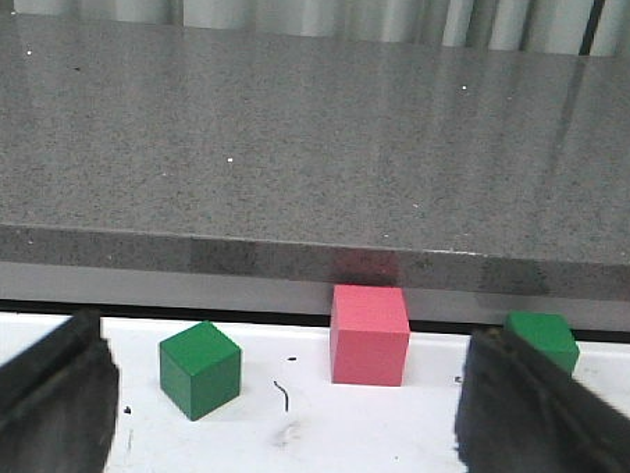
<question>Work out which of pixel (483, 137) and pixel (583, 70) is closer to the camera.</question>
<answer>Closer: pixel (483, 137)</answer>
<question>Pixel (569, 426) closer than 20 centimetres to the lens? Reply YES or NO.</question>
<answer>YES</answer>
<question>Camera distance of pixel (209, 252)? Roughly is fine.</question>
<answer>About 60 centimetres from the camera.</answer>
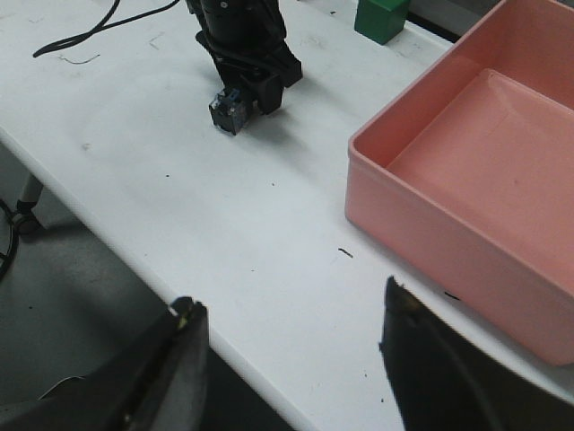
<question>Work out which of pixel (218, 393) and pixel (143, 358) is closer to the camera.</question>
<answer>Closer: pixel (143, 358)</answer>
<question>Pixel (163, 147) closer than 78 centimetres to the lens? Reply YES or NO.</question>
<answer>YES</answer>
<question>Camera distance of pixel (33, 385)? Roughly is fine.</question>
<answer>About 99 centimetres from the camera.</answer>
